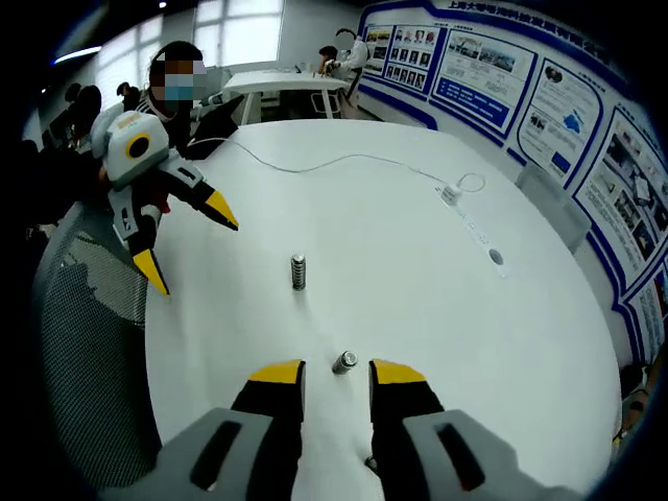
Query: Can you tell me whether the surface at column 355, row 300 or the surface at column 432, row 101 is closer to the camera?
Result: The surface at column 355, row 300
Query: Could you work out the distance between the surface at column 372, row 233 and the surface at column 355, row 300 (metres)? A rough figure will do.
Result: ~0.12 m
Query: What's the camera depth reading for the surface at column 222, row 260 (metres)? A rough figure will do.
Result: ~0.27 m
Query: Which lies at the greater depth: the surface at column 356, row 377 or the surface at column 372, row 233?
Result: The surface at column 372, row 233
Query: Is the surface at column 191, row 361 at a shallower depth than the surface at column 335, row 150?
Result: Yes
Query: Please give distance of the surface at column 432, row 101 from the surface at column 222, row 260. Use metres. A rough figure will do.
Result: ~2.92 m
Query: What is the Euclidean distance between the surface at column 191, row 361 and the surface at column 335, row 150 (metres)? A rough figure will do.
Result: ~0.53 m
